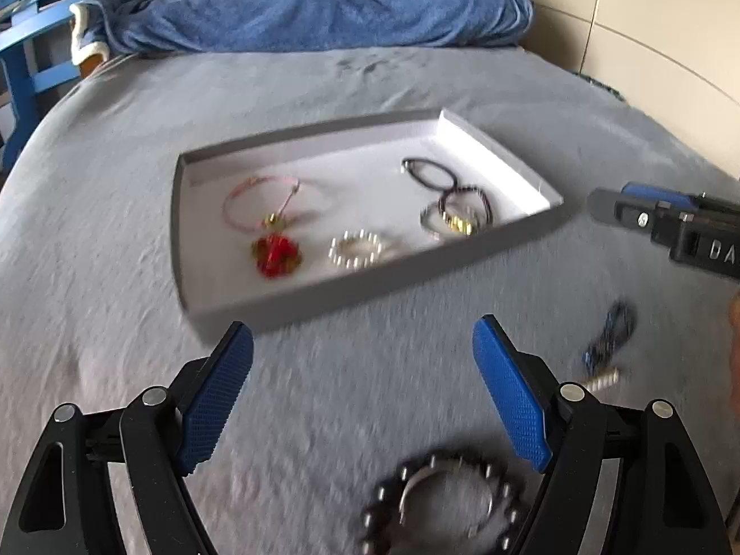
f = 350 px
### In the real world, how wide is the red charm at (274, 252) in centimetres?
About 3.2 cm.

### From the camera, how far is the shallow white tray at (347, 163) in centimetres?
About 34.0 cm.

